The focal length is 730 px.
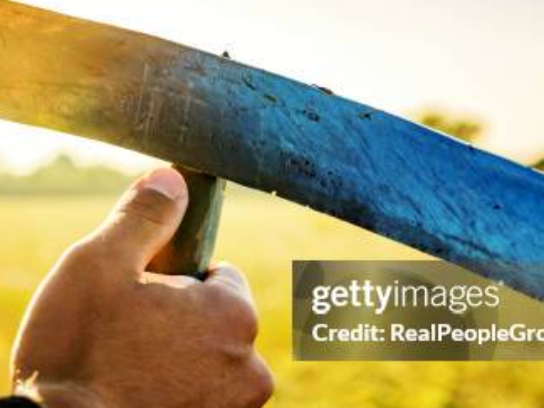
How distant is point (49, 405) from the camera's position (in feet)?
4.13

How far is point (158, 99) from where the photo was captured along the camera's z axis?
1.48m

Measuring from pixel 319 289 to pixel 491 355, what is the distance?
61cm

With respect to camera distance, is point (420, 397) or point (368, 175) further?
point (420, 397)

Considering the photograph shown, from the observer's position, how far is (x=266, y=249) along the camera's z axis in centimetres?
3784

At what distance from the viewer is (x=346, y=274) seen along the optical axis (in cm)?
277

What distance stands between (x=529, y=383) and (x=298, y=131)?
1221 cm

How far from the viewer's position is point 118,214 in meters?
1.58

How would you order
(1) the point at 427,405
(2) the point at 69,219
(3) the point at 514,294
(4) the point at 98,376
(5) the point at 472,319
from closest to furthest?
(4) the point at 98,376, (3) the point at 514,294, (5) the point at 472,319, (1) the point at 427,405, (2) the point at 69,219

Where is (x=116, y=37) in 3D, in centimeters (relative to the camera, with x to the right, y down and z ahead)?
(-32, -34, 148)

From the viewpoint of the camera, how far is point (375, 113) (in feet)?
4.88

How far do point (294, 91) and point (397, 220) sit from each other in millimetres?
331

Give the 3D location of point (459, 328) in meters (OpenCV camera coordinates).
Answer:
(0.66, 0.44, 2.67)

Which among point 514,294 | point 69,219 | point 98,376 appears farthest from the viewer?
point 69,219

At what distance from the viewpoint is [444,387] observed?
12293 millimetres

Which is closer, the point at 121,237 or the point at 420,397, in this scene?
the point at 121,237

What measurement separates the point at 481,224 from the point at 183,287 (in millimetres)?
620

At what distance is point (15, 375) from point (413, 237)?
34.8 inches

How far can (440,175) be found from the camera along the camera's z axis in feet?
4.82

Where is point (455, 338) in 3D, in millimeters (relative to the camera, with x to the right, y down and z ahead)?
(656, 482, 2701)

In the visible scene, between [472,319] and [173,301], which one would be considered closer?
[173,301]

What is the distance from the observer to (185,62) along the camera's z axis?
1480mm

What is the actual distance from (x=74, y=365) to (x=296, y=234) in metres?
41.0
